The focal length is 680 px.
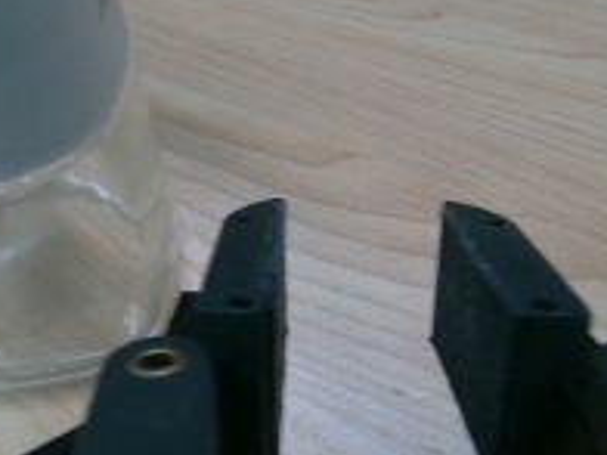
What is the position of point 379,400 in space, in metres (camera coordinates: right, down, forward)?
(0.018, 0.042, 0.162)

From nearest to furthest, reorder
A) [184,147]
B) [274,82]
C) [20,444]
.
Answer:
[20,444], [184,147], [274,82]

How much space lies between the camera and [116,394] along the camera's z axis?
0.065 metres

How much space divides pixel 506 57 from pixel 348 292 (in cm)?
12.8

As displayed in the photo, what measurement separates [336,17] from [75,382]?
18.4 centimetres

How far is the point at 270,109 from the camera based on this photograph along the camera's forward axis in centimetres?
24.2

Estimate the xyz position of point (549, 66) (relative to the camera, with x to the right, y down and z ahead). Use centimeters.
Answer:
(9.2, -6.0, 25.2)

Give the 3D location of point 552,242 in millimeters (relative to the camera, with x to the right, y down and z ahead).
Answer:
(72, 4, 193)

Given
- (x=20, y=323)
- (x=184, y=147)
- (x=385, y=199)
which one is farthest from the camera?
(x=184, y=147)

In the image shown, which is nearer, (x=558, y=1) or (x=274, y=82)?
(x=274, y=82)

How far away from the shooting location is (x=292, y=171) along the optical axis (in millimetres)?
219

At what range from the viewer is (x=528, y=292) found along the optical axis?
78mm

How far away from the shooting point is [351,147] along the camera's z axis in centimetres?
22.7

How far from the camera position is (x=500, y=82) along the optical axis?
247mm

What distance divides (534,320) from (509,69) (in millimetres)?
199

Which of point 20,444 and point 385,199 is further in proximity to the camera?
point 385,199

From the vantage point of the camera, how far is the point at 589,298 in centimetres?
17.9

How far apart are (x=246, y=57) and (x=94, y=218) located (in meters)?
0.098

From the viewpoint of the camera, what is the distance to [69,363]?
6.92 inches

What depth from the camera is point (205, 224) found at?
8.09 inches

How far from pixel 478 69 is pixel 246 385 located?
207mm
